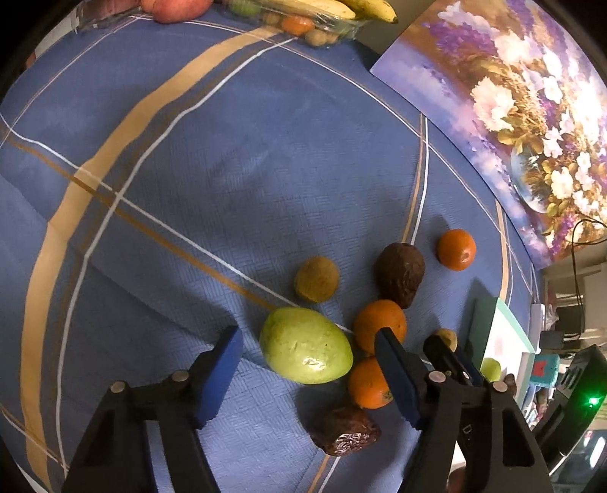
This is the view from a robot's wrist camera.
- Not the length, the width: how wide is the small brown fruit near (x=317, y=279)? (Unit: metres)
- 0.024 m.
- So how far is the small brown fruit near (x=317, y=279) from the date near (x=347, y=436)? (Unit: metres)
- 0.092 m.
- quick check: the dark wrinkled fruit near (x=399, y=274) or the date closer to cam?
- The date.
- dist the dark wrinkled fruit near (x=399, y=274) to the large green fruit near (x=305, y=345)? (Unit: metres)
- 0.078 m.
